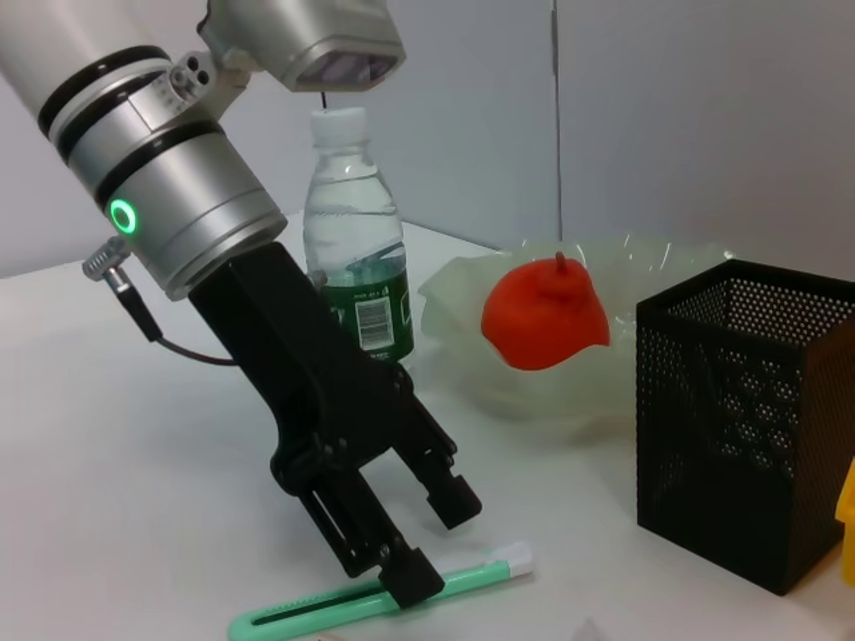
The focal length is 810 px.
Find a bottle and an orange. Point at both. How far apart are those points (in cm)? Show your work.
Bottle: pixel (356, 255), depth ≈ 46.6 cm
Orange: pixel (544, 314), depth ≈ 50.0 cm
Gap in the image plane ≈ 11.8 cm
Depth gap = 50.0 − 46.6 = 3.4 cm
Total distance = √(gap in the image plane² + depth gap²) = √(11.8² + 3.4²) = 12.3 cm
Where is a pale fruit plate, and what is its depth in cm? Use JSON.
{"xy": [627, 269], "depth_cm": 58.8}
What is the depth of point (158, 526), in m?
0.411
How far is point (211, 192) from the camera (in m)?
0.302
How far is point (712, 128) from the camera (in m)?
0.543
